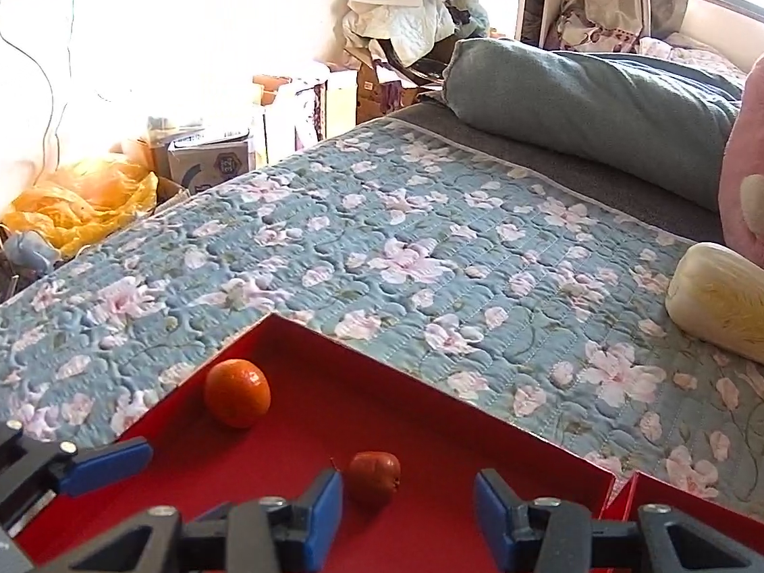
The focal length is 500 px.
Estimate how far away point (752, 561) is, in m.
0.06
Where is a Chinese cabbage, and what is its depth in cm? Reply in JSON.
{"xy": [758, 332], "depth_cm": 35.1}
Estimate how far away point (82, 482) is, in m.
0.18
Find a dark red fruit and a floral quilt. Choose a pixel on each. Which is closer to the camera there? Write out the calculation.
Dark red fruit: pixel (374, 477), depth ≈ 25.5 cm
Floral quilt: pixel (400, 261), depth ≈ 44.3 cm
Compare the depths: 25.5 < 44.3
Answer: dark red fruit
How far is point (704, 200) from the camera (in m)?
0.59
